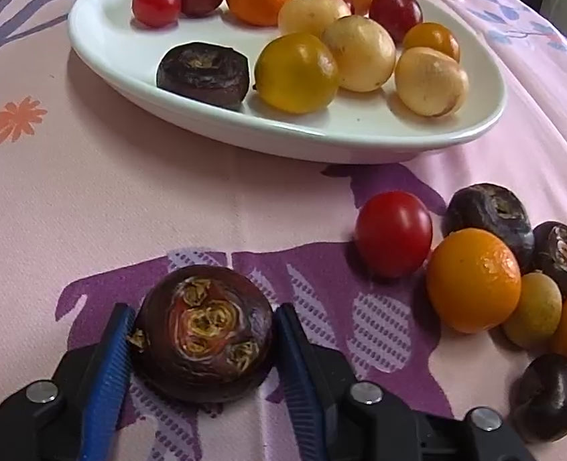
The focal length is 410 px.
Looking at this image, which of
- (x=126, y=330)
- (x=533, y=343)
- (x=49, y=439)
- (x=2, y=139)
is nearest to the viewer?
(x=49, y=439)

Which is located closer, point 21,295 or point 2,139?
point 21,295

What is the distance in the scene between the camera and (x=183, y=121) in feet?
0.485

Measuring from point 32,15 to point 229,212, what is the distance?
23.3 cm

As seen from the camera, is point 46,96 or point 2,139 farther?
point 46,96

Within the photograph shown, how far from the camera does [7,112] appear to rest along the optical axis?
170 mm

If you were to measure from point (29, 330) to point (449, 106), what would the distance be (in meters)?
0.206

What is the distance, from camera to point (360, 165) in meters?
0.186

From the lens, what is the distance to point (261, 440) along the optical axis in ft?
0.363

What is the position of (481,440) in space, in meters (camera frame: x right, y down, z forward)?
(0.042, 0.042, 0.069)

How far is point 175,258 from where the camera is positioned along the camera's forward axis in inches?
5.56

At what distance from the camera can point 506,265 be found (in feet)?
0.422

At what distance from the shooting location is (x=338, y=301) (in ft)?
0.472

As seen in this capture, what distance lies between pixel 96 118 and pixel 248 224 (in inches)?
3.63

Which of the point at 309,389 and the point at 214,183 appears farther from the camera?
the point at 214,183

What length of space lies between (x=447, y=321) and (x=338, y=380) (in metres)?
0.063

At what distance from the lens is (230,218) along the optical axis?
156 mm

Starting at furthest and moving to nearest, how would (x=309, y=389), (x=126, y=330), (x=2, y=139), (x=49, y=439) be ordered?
1. (x=2, y=139)
2. (x=126, y=330)
3. (x=309, y=389)
4. (x=49, y=439)

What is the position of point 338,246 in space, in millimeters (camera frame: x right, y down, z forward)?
(21, 6, 158)

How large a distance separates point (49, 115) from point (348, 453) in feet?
0.625

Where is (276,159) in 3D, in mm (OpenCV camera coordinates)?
(-3, -31, 179)

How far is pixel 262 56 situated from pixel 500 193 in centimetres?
12.3

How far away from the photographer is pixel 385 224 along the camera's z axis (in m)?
0.138
